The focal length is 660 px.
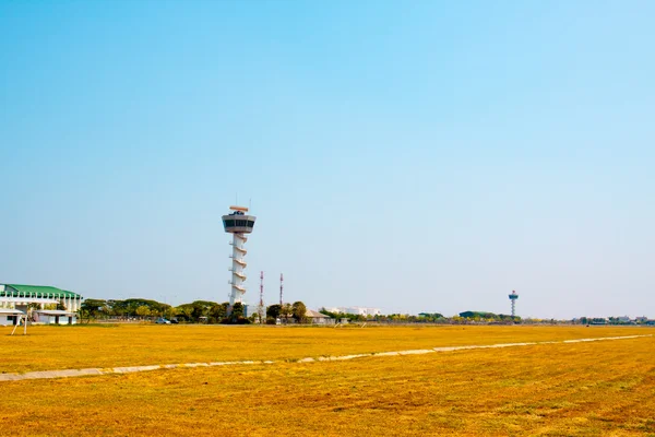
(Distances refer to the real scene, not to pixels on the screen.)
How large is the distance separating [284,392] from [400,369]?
1188cm

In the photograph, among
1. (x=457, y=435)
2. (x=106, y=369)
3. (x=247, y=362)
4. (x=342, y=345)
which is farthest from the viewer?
(x=342, y=345)

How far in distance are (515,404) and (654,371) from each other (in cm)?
1750

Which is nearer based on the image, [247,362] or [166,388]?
[166,388]

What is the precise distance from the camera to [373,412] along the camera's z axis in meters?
21.0

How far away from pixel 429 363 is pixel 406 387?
1371 cm

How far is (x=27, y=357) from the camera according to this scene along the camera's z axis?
132ft

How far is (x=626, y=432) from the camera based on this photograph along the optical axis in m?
17.7

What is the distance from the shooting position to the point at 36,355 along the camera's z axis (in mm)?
42312

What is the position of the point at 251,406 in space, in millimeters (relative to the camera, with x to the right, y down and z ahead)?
(-2524, 6265, 21875)

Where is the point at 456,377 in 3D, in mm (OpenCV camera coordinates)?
(6290, 7723, 31969)

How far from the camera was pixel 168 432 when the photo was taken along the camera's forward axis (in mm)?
17234

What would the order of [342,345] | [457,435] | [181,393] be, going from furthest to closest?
[342,345]
[181,393]
[457,435]

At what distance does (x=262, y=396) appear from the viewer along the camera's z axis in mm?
24641

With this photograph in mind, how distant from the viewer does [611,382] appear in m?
30.0

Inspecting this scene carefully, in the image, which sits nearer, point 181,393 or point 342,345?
point 181,393

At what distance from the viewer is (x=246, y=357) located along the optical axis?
43438 mm

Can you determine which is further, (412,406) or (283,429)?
(412,406)

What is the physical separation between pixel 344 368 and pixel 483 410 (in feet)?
51.2

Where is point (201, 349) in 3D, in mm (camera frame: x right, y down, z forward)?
(-10146, 10497, 52906)

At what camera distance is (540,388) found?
2752 cm

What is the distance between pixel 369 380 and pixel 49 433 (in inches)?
640

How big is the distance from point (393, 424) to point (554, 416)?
5239 mm
